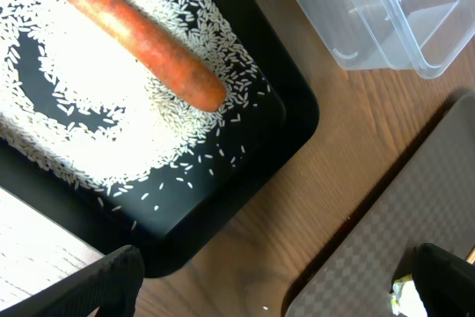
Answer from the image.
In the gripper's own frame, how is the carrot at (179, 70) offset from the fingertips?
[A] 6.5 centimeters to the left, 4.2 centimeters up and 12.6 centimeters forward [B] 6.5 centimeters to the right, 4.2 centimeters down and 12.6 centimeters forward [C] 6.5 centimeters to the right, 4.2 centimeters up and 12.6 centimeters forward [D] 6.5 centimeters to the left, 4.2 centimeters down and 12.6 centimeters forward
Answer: A
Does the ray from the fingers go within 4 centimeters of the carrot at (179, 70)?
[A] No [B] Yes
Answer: A
